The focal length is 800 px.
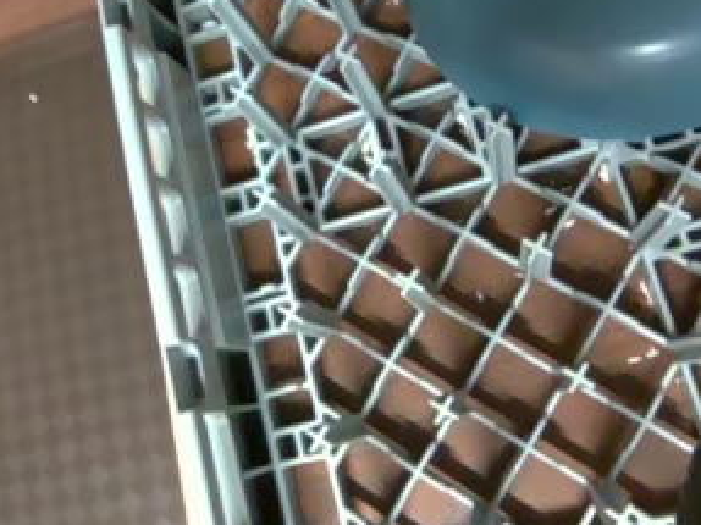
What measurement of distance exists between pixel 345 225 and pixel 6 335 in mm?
221

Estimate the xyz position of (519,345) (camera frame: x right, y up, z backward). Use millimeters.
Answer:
(81, -40, -397)

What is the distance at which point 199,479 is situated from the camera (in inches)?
13.12

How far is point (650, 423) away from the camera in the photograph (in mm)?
380

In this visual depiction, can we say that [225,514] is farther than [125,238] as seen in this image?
No

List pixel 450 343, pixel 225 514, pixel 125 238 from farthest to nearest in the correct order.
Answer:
pixel 125 238 → pixel 450 343 → pixel 225 514

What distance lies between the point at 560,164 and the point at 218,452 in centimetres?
21.8

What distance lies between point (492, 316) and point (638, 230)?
8.0cm

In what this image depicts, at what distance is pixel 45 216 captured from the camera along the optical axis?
18.70 inches

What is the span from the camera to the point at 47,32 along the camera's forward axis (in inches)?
19.46

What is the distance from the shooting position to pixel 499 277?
16.07 inches

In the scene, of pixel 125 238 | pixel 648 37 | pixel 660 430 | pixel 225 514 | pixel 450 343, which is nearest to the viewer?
pixel 648 37

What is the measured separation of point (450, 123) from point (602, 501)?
0.643ft

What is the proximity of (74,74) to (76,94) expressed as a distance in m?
0.014

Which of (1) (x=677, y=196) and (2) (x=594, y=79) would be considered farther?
(1) (x=677, y=196)

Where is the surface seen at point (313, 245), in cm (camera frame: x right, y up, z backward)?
(-2.1, 1.0, -43.0)

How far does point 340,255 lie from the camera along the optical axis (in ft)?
1.400

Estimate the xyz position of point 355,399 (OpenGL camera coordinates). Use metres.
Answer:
(0.001, -0.070, -0.415)

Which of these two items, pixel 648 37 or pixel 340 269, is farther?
pixel 340 269

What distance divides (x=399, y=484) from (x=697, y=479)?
12.75 inches

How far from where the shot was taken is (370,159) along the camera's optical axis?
420 mm

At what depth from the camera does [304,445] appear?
0.414m

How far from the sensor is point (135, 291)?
0.455 metres
